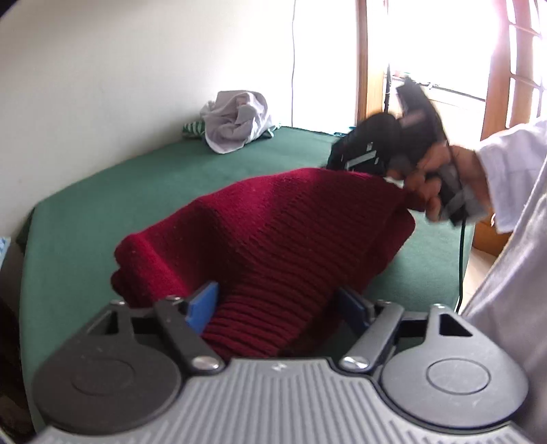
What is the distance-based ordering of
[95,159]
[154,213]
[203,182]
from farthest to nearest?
[95,159] > [203,182] > [154,213]

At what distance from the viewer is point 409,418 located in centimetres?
4.1

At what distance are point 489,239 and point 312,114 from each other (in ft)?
4.590

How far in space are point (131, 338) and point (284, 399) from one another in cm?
5.0

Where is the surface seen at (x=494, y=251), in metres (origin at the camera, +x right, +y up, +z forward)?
(1.456, -0.159, 1.298)

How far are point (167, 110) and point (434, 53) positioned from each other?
7.869 feet

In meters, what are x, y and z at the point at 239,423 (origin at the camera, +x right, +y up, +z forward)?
(-0.009, -0.041, 0.042)

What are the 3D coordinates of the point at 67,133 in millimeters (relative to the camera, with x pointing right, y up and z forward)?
(-533, 238, 448)

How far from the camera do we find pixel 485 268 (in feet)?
4.001

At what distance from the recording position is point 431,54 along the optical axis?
168.1 centimetres

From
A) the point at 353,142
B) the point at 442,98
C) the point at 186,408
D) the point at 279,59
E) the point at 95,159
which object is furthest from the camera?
the point at 442,98

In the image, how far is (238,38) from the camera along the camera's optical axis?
0.727 metres

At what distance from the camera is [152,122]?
637mm

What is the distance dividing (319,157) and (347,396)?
1.714 feet

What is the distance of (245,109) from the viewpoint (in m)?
0.600

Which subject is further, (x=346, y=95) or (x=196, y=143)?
(x=346, y=95)

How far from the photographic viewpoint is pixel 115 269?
0.252m

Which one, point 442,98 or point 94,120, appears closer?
point 94,120

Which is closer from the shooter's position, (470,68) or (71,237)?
(71,237)

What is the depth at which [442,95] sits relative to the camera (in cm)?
179.8

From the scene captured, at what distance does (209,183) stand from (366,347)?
0.411 meters

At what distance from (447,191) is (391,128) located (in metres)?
0.095

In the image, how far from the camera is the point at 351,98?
4.464ft
